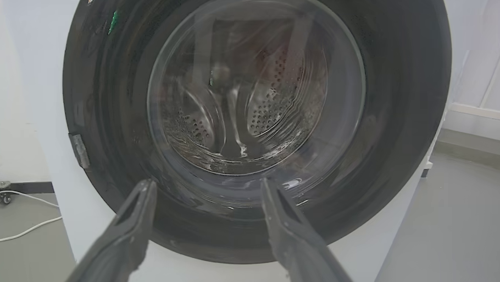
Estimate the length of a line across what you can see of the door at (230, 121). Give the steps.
Real size ≈ 48.4 cm
Edge pixels: (67, 121), (438, 121)
Size in the image = 438 - 67 = 371 px
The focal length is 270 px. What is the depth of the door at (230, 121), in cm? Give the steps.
Distance from the camera = focal length * real size / size in the image = 270 * 48.4 / 371 = 35.2 cm
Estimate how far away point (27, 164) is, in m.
1.01
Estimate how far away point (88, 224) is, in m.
0.44
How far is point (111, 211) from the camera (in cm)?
43.0
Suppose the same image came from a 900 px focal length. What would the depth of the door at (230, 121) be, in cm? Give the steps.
Distance from the camera = focal length * real size / size in the image = 900 * 48.4 / 371 = 117.4 cm
